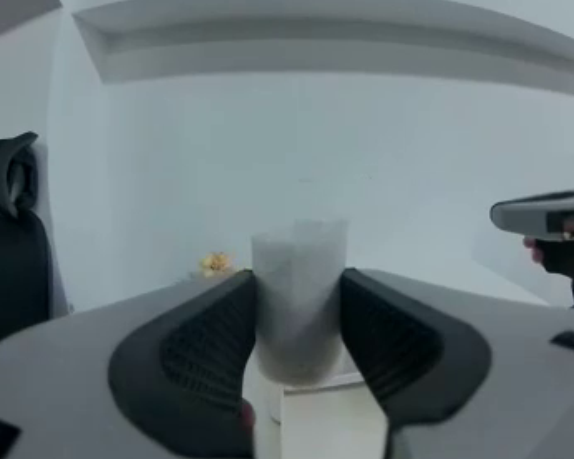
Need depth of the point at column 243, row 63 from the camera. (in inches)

approx. 20.6 inches

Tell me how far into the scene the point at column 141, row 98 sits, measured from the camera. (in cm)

approx. 53.8 centimeters

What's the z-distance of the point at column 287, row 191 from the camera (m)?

approx. 0.628 meters

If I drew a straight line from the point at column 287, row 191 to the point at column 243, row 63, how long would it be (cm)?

approx. 34.8 centimeters

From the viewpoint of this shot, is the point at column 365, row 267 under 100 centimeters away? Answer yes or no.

yes

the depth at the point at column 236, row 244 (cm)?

approx. 66.5 centimeters

